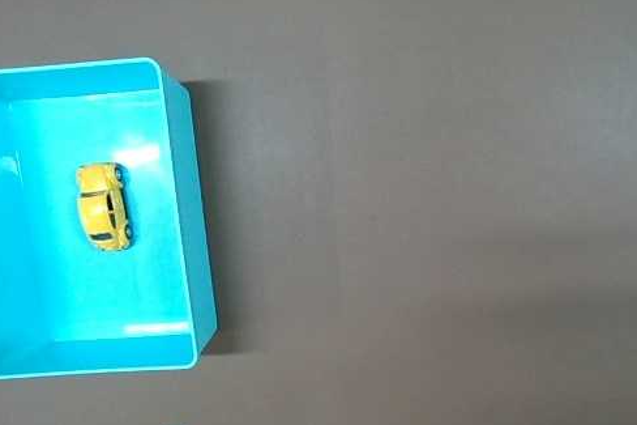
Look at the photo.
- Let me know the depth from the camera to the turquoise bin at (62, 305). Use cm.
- 63.8 centimeters
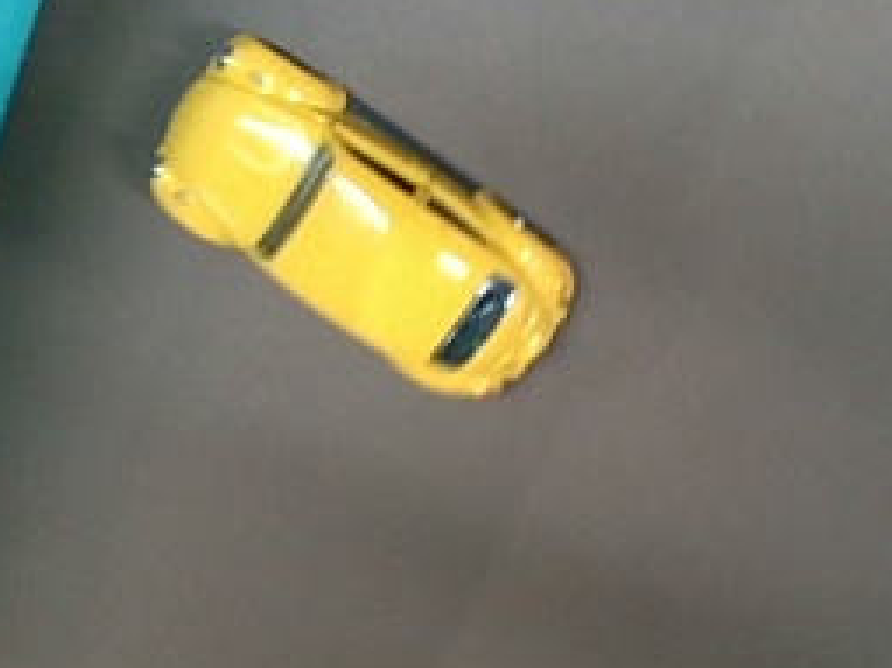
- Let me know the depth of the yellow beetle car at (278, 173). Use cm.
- 31.3 centimeters
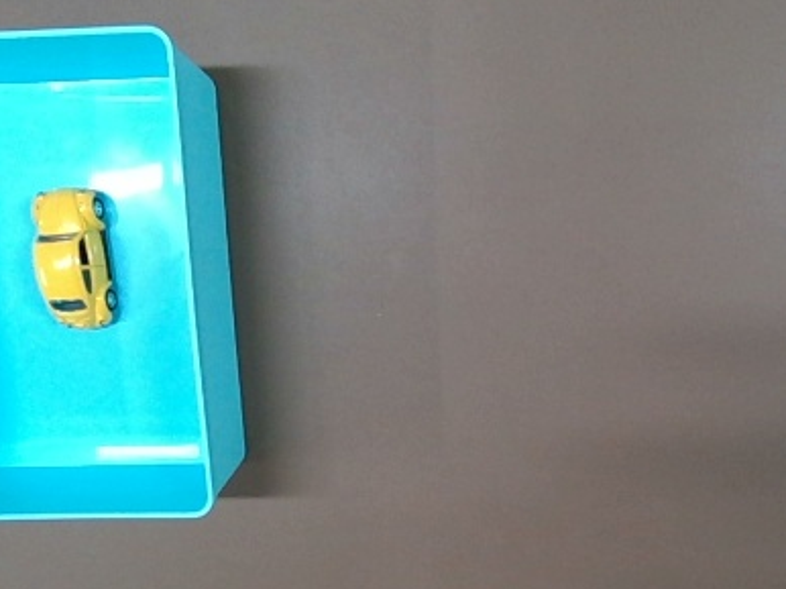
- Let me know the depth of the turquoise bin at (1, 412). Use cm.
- 63.2 centimeters
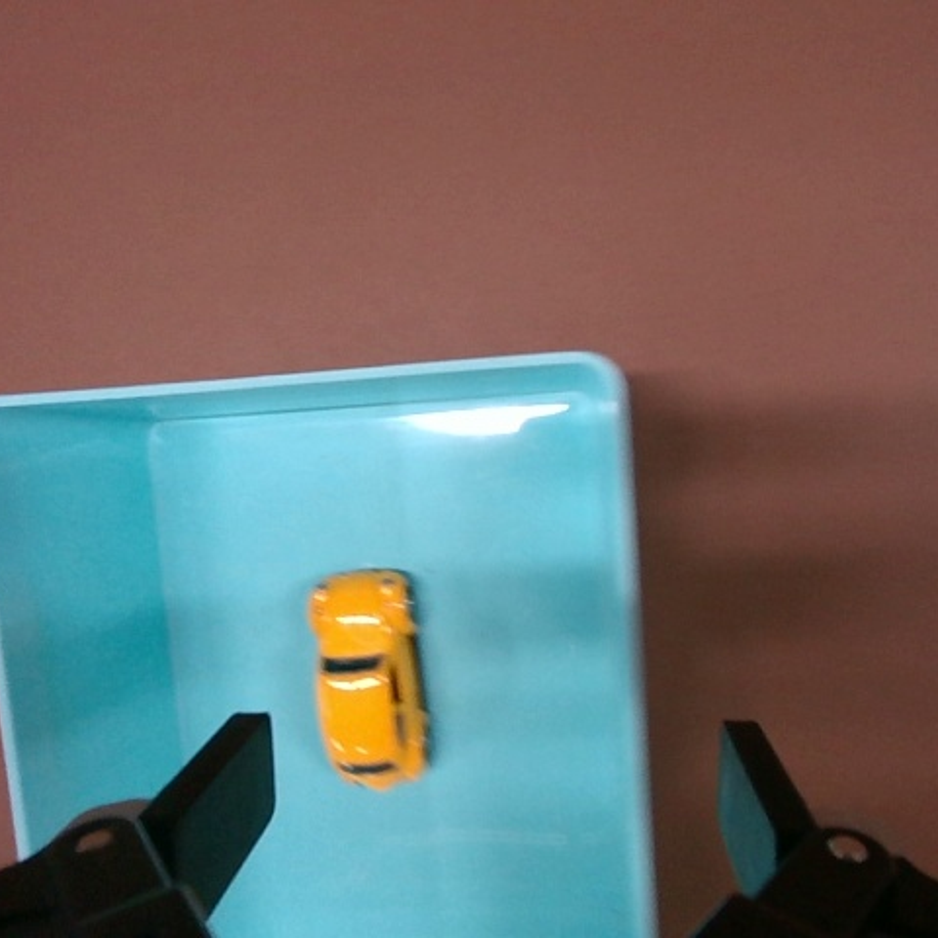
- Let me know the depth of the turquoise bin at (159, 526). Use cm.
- 38.5 centimeters
